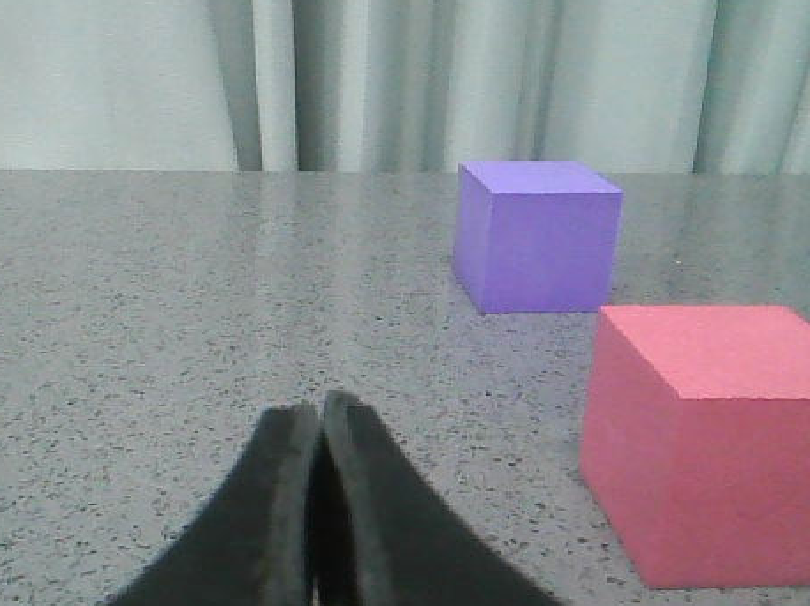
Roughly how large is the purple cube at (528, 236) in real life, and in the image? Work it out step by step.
Real span ≈ 7.8 cm
Edge pixels: (457, 236), (616, 236)
Span in pixels = 616 - 457 = 159 px
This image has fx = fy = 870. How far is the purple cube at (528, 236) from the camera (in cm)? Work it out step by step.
Depth = focal length · real span / span in pixels = 870 · 7.8 / 159 = 42.7 cm
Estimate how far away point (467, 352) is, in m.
0.370
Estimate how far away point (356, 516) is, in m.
0.088
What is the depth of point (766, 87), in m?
0.658
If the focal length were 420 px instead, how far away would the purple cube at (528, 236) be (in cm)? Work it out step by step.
Depth = focal length · real span / span in pixels = 420 · 7.8 / 159 = 20.6 cm
